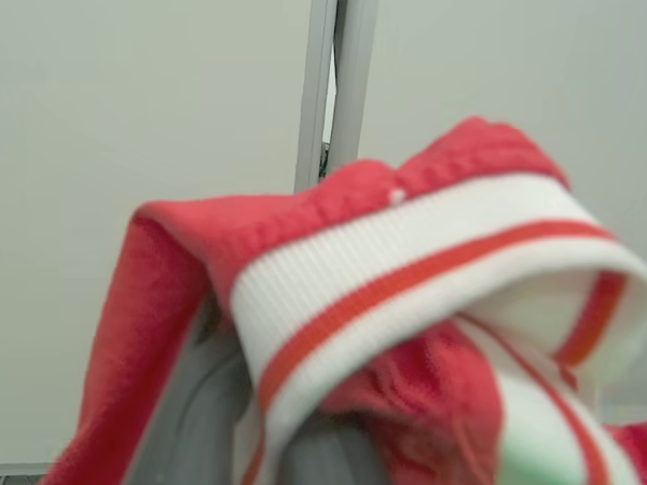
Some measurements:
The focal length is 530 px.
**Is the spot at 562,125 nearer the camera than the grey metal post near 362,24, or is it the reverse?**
grey metal post near 362,24

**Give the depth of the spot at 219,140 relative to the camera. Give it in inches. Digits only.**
24.8

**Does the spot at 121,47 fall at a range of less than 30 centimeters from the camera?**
no

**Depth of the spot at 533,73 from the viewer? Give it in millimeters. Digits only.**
694

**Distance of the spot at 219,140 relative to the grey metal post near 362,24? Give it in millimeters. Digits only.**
218

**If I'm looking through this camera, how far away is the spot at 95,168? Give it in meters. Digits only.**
0.604

